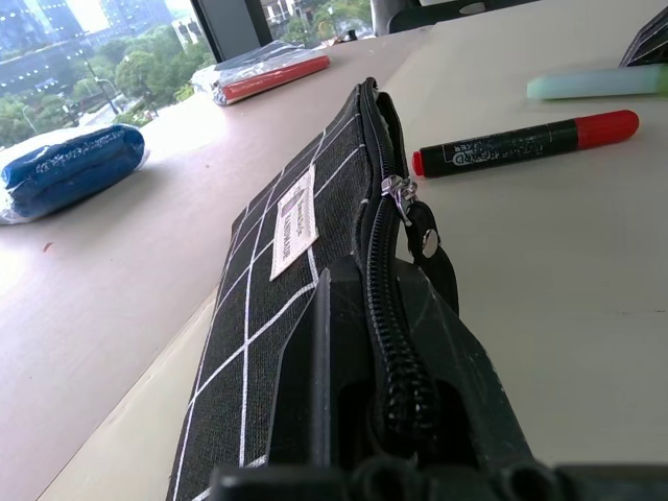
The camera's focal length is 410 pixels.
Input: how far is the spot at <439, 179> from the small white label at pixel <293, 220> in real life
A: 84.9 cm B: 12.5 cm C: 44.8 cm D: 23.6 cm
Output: B
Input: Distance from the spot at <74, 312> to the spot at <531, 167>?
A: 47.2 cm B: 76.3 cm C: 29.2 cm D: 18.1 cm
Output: C
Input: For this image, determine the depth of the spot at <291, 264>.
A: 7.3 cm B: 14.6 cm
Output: B
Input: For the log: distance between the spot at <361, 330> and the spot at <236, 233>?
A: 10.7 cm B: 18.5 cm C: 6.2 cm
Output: B
